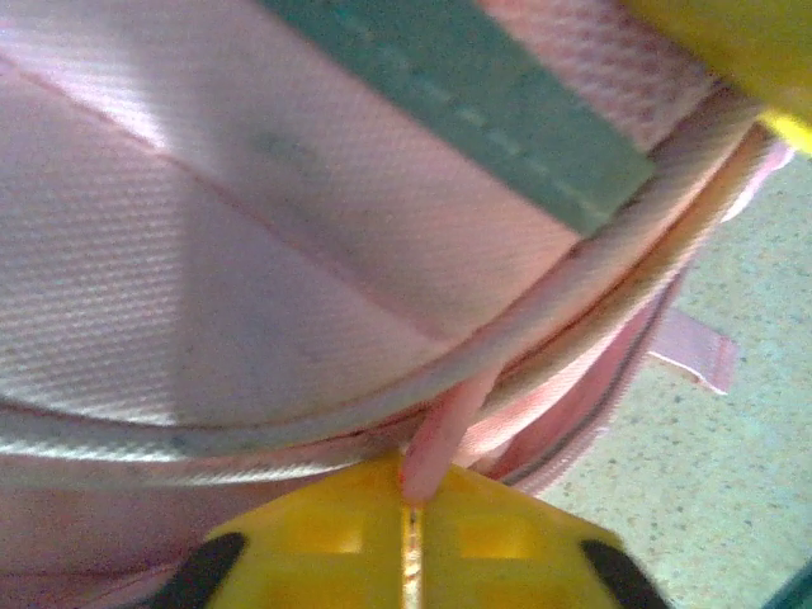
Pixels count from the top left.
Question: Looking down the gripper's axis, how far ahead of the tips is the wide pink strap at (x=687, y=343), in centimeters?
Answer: 13.3 cm.

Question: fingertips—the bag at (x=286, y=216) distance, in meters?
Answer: 0.057 m.

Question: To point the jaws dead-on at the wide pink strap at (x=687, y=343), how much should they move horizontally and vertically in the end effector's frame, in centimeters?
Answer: Right 12.9 cm, down 4.9 cm.

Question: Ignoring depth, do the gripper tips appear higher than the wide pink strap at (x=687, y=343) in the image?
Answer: No.

